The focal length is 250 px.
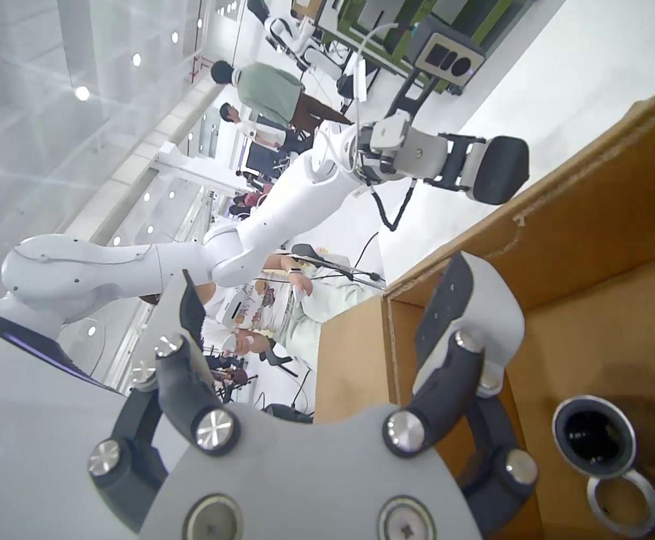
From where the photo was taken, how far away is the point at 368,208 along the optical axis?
6.962 feet

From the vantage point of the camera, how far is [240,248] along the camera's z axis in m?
0.427

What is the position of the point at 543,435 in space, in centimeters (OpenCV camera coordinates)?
(20.6, 15.9, 23.3)

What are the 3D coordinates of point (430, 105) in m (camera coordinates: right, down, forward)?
(0.686, -1.106, 1.618)

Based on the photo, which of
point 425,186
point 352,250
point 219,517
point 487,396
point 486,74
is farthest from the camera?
point 352,250

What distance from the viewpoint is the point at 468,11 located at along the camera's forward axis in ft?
3.796

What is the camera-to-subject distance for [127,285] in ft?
1.326

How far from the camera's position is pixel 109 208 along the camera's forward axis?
13.977ft

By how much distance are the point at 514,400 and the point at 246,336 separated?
101.2 centimetres

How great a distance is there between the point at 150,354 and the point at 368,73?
313.2 centimetres

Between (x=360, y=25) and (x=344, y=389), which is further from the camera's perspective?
(x=360, y=25)

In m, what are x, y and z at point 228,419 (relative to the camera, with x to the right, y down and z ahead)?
(-0.023, 0.035, 0.058)

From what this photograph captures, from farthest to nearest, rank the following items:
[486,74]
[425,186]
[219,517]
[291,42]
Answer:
[291,42] > [486,74] > [425,186] > [219,517]

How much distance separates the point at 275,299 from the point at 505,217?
102.1 centimetres

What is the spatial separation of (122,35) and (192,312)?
6077mm

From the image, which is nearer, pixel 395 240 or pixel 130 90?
pixel 395 240

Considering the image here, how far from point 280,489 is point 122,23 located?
6115 millimetres

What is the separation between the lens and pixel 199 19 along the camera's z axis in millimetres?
4635

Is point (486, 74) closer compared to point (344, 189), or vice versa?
point (344, 189)

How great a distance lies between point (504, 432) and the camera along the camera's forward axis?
0.230 feet

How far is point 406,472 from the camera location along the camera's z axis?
52 mm

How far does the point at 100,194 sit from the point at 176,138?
190.9 cm

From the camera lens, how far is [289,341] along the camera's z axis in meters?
1.059
